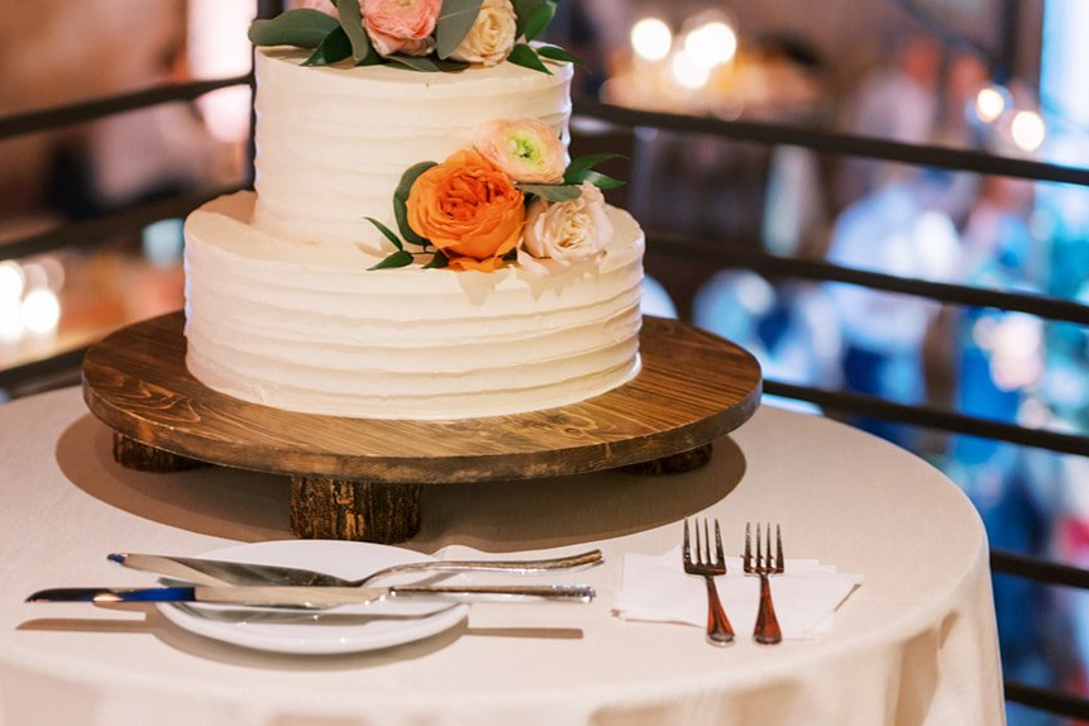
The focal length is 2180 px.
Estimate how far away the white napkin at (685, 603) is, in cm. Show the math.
Opposite edges: (619, 584), (845, 602)
True span ~ 14.5 cm
Span in pixels = sqrt((845 - 619)**2 + (602 - 584)**2) = 227 px
Depth = focal length * true span / span in pixels = 2180 * 14.5 / 227 = 139.3 cm
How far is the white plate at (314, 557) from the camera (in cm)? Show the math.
Opposite edges: (160, 610), (468, 608)
True span ~ 18.4 cm
Span in pixels = sqrt((468 - 160)**2 + (610 - 608)**2) = 308 px
Depth = focal length * true span / span in pixels = 2180 * 18.4 / 308 = 130.2 cm
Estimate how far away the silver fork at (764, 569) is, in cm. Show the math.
Opposite edges: (762, 525), (762, 644)
True span ~ 7.8 cm
Span in pixels = 644 - 525 = 119 px
Depth = focal length * true span / span in pixels = 2180 * 7.8 / 119 = 142.9 cm
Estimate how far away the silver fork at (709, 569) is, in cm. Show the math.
Opposite edges: (698, 517), (713, 644)
True span ~ 8.3 cm
Span in pixels = sqrt((713 - 698)**2 + (644 - 517)**2) = 128 px
Depth = focal length * true span / span in pixels = 2180 * 8.3 / 128 = 141.4 cm
